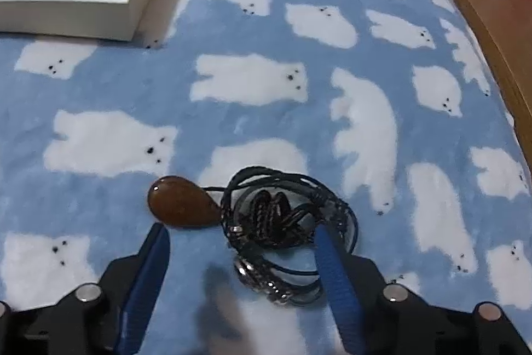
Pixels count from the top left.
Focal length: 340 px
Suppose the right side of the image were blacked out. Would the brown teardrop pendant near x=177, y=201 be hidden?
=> No.
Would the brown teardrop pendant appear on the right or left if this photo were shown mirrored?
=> Right.
